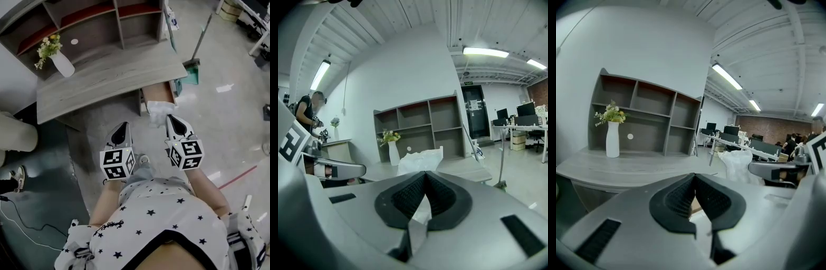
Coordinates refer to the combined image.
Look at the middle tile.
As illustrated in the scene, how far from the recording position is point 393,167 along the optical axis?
0.73m

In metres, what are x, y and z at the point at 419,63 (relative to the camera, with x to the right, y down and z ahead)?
(0.052, -0.887, 0.775)

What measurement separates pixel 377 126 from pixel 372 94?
0.54 m

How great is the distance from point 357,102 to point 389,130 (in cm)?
82.3

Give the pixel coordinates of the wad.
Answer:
(419, 158)

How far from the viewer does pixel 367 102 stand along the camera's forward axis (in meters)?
1.08

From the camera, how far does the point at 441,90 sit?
28.54 inches

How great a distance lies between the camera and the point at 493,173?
3.307 ft

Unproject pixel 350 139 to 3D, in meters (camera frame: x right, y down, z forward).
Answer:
(-1.147, 0.087, 1.299)

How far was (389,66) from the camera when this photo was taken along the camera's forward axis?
918 millimetres

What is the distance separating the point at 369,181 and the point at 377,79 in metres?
1.26

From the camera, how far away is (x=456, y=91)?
576 mm

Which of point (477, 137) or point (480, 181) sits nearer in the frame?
point (480, 181)

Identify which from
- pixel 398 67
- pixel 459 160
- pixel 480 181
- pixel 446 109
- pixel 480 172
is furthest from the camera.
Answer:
pixel 398 67

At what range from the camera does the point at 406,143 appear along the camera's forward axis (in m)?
0.91

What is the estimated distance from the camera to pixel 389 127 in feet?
3.14

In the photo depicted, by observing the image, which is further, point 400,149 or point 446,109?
point 400,149

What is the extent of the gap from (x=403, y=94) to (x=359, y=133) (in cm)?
90.3
